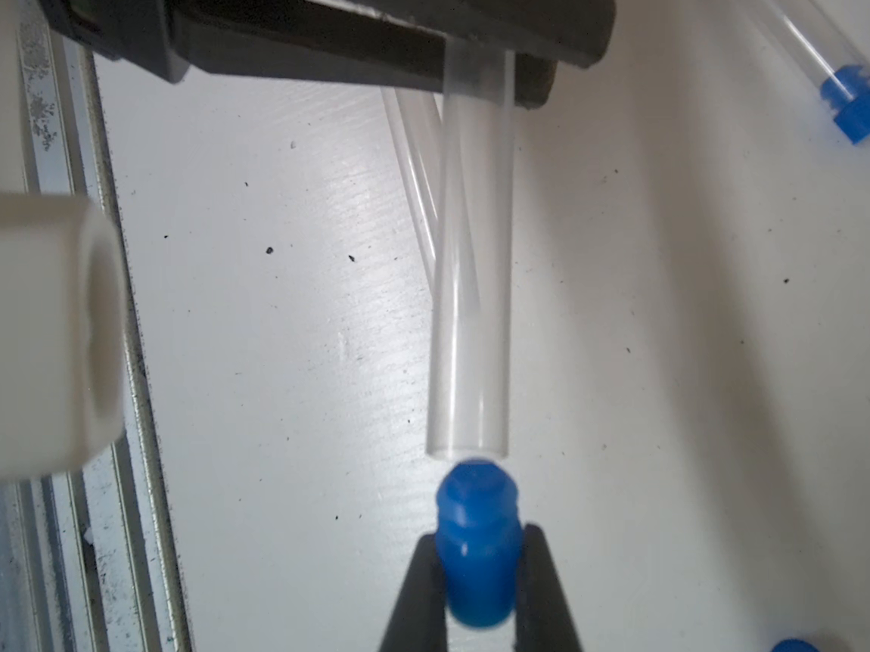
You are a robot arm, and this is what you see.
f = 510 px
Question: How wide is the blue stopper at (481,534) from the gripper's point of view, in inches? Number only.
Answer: 0.6

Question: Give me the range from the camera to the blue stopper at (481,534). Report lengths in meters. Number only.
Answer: 0.082

